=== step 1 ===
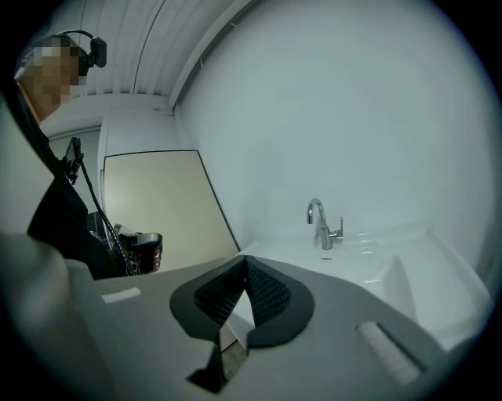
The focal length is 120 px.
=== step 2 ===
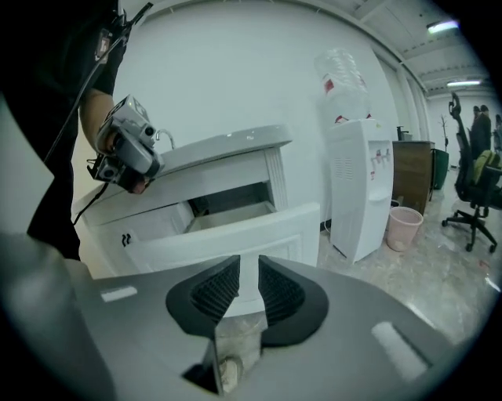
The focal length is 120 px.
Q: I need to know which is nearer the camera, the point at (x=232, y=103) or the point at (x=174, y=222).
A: The point at (x=174, y=222) sits closer.
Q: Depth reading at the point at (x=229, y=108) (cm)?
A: I'd estimate 67.7 cm.
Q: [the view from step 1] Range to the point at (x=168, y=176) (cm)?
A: I'd estimate 92.0 cm.
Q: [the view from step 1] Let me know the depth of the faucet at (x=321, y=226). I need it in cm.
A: The depth is 50.9 cm.
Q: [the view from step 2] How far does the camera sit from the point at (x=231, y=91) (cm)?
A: That's 64.7 cm.
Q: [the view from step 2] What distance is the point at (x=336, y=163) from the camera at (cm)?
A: Roughly 63.3 cm from the viewpoint.
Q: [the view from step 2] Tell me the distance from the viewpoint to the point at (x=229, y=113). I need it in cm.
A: Somewhere near 68.5 cm.
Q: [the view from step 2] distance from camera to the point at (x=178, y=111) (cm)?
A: Approximately 64.3 cm.
